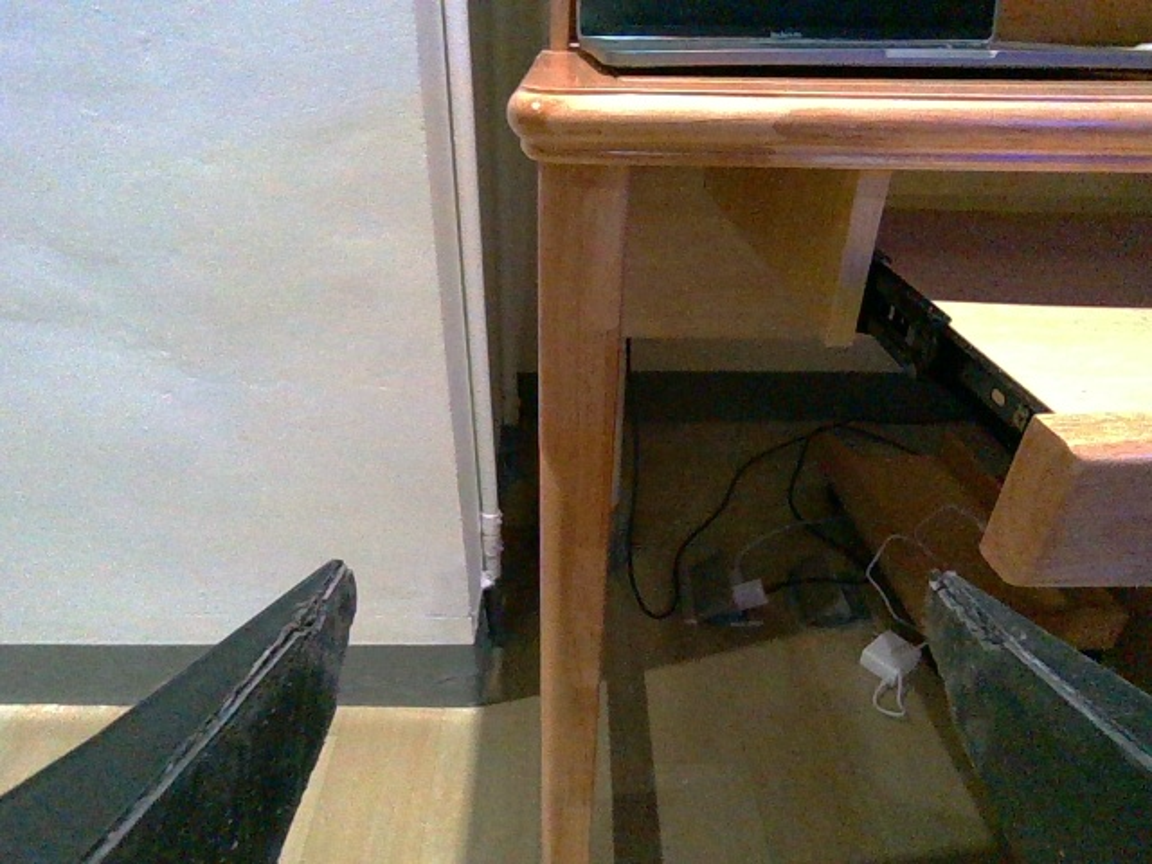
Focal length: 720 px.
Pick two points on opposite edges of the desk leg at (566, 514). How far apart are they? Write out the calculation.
Real size ≈ 3.7 cm
Edge pixels: (540, 513), (608, 516)
Apparent size = √((608 - 540)² + (516 - 513)²) = 68 px
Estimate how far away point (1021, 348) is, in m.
0.27
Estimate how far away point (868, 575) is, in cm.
111.8
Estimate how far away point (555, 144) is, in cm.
27.2
